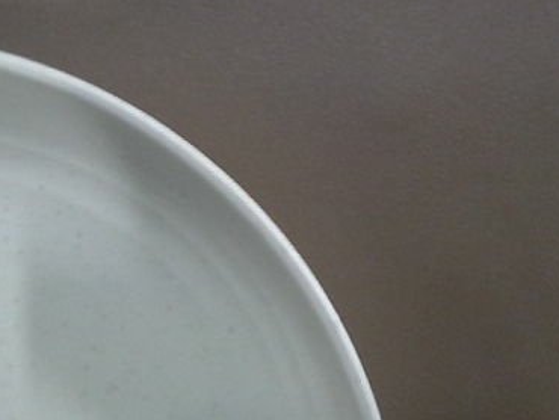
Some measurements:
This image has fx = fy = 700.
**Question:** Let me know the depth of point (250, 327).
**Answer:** About 16.1 centimeters from the camera.

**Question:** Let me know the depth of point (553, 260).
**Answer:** About 15.7 centimeters from the camera.

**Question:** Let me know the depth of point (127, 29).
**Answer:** About 15.8 centimeters from the camera.

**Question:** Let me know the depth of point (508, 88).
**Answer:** About 15.3 centimeters from the camera.

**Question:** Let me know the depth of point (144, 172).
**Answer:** About 15.6 centimeters from the camera.

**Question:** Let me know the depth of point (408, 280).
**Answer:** About 16.1 centimeters from the camera.

